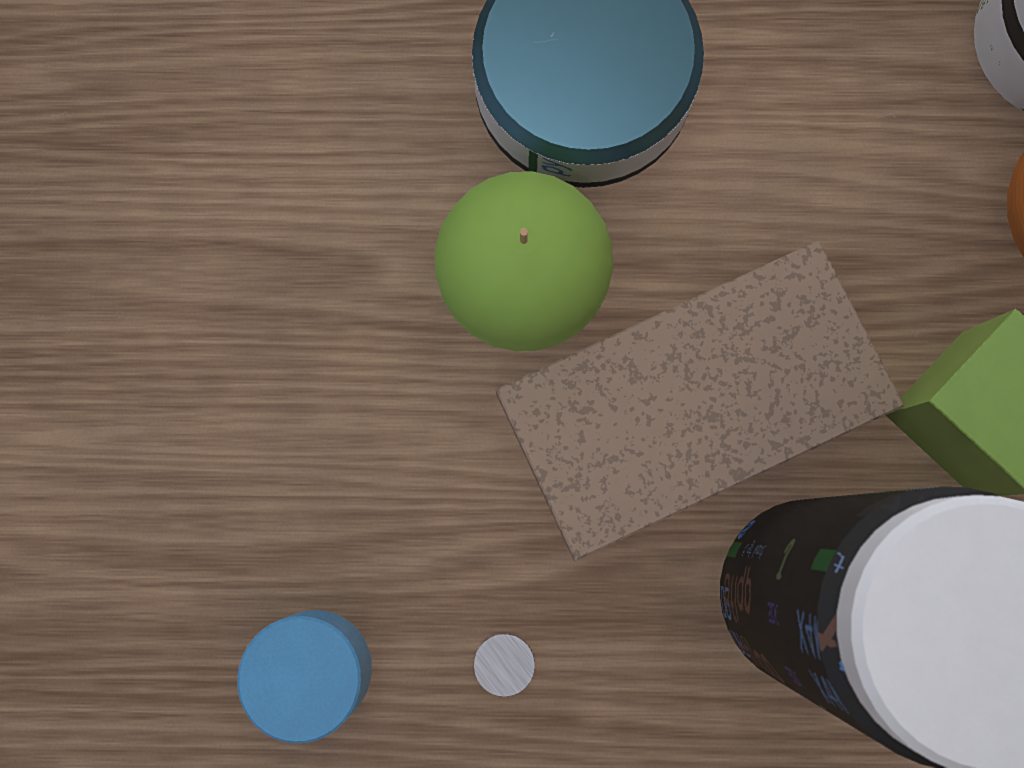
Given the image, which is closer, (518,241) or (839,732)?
(518,241)

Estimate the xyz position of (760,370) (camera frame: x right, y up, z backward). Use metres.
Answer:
(0.090, 0.005, -0.379)

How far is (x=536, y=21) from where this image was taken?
15.06 inches

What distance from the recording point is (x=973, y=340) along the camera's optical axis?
37.2 centimetres

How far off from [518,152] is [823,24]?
137 millimetres

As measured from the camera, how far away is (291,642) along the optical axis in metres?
0.36

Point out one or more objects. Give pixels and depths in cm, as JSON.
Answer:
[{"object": "box", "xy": [697, 400], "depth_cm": 37.8}, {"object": "coin", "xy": [504, 665], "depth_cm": 38.4}]

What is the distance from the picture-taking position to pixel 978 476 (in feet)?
1.22

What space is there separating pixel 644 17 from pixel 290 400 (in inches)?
7.62

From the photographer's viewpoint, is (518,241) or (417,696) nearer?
(518,241)

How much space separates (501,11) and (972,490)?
235mm

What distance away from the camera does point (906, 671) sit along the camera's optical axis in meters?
0.24

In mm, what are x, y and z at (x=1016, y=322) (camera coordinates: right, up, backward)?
(171, 21, -356)

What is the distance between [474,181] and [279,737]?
0.710ft

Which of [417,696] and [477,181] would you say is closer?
[417,696]

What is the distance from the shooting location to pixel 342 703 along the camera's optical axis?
14.07 inches

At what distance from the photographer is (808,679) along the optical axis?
0.918 feet

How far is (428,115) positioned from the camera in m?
0.41
